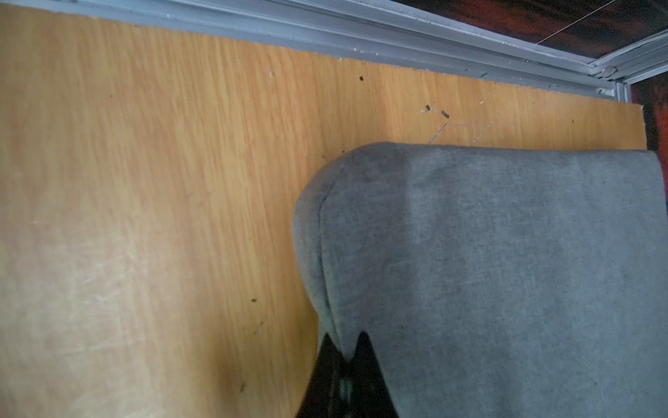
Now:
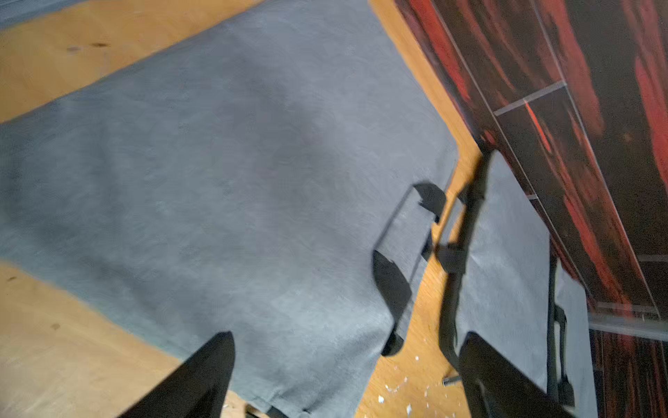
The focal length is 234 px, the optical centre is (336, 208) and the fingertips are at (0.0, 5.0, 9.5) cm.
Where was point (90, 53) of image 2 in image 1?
[435, 117]
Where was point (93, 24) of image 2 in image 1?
[450, 96]
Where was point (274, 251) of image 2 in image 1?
out of view
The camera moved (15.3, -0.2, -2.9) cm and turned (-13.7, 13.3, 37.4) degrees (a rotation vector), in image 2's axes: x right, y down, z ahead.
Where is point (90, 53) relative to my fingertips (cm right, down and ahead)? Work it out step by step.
In image 1: (435, 117)
Lens distortion: small
Without the rotation = (435, 117) rotated by (13.7, -13.3, -37.4) degrees = (288, 22)
Shift in x = 288 - 90 = 198 px
Pixels from centre = 288 - 336 = -48 px
Depth = (focal length · move right - pixels from centre · move ahead) / shift = (234 · 15.3 - (-48) · (-2.9)) / 198 = (3580.2 - 139.2) / 198 = 3441 / 198 = 17.4 cm
Right of the camera ≈ -18.4 cm
Down from the camera ≈ -10.9 cm
Offset = (right, down, depth) - fingertips = (-18.4, -10.9, 17.4) - (0.0, 5.0, 9.5) = (-18.4, -15.9, 7.9) cm
If I closed now, would that point be between the fingertips? no
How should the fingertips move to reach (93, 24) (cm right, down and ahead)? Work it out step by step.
In image 1: (450, 96)
Lens distortion: small
Without the rotation = (450, 96) rotated by (13.7, -13.3, -37.4) degrees = (287, -11)
Shift in x = 287 - 93 = 194 px
Pixels from centre = 287 - 336 = -49 px
Depth = (focal length · move right - pixels from centre · move ahead) / shift = (234 · 15.3 - (-49) · (-2.9)) / 194 = (3580.2 - 142.1) / 194 = 3438.1 / 194 = 17.7 cm
Right of the camera ≈ -18.5 cm
Down from the camera ≈ -13.1 cm
Offset = (right, down, depth) - fingertips = (-18.5, -13.1, 17.7) - (0.0, 5.0, 9.5) = (-18.5, -18.1, 8.2) cm
If I closed now, would that point be between the fingertips? no
